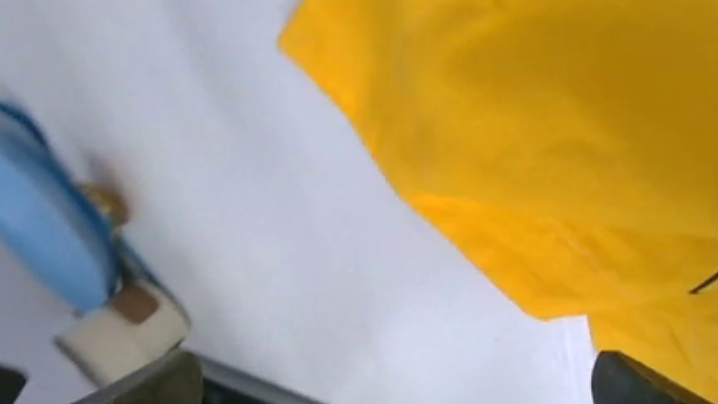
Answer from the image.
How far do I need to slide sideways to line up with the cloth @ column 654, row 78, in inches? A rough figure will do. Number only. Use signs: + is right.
+3
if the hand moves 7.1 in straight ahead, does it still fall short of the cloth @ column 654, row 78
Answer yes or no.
no
